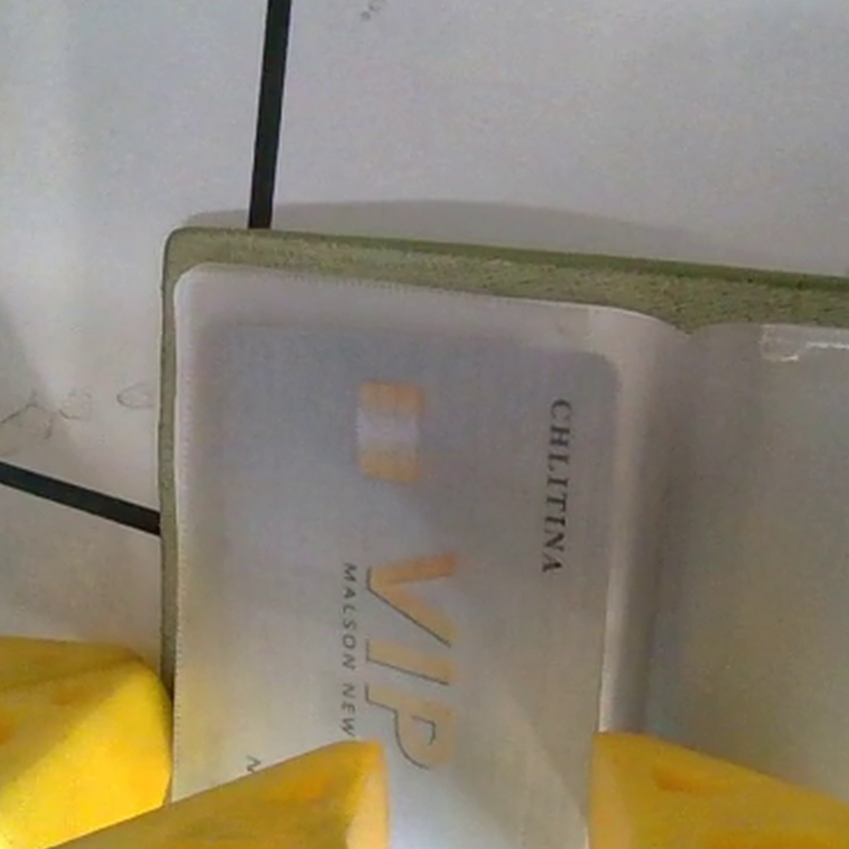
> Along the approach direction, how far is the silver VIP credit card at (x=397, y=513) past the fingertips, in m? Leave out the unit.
0.02
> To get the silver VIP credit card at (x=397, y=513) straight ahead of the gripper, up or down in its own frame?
up
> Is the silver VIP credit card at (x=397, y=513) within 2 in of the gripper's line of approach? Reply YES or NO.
YES
